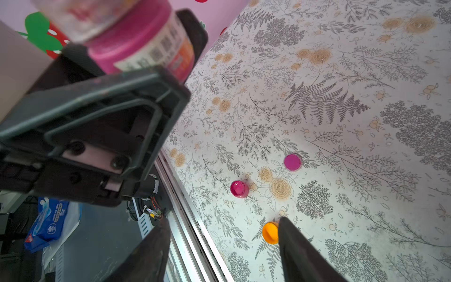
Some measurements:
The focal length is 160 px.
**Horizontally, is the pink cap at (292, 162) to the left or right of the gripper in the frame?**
right

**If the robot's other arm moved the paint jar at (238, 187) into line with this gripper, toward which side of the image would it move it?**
left

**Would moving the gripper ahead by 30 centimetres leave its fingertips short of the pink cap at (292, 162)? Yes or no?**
No

